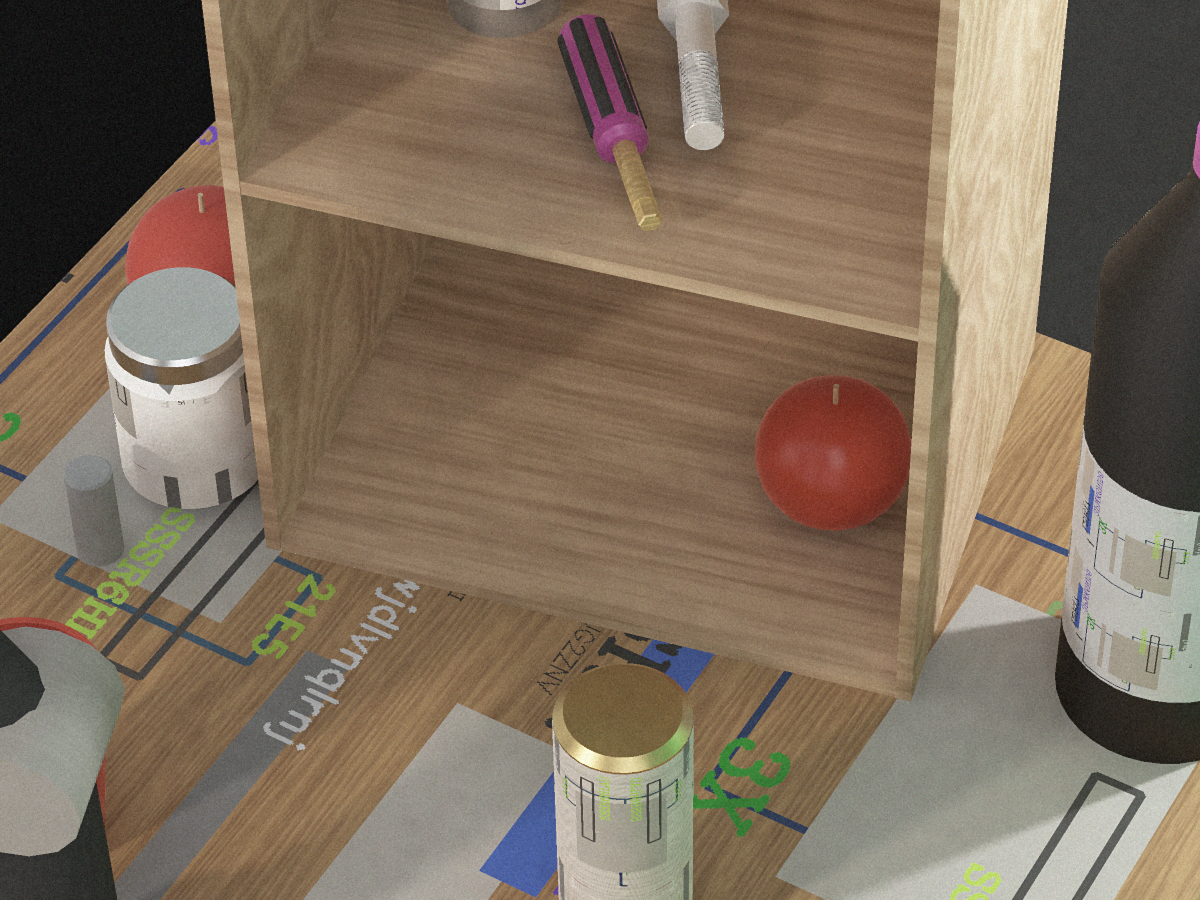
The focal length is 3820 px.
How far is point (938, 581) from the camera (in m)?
1.605
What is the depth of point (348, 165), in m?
1.513
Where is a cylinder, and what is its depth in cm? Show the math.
Pixel: (94, 510)
Endpoints: (70, 514), (117, 506)
Size in the image = sqrt((117 - 70)^2 + (514 - 506)^2) = 48 px
Physical size ≈ 2.0 cm
Depth = focal length * physical size / size in the image = 3820 * 2.0 / 48 = 159.2 cm
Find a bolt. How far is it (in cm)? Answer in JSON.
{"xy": [697, 66], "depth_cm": 152.1}
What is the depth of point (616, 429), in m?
1.705
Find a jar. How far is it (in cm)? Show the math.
Pixel: (180, 388)
Endpoints: (164, 269), (192, 508)
Size in the image = sqrt((192 - 164)^2 + (508 - 269)^2) = 241 px
Physical size ≈ 10.7 cm
Depth = focal length * physical size / size in the image = 3820 * 10.7 / 241 = 169.6 cm
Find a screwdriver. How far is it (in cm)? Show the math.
Pixel: (609, 107)
Endpoints: (588, 132), (641, 113)
Size in the image = sqrt((641 - 588)^2 + (132 - 113)^2) = 56 px
Physical size ≈ 2.2 cm
Depth = focal length * physical size / size in the image = 3820 * 2.2 / 56 = 150.1 cm
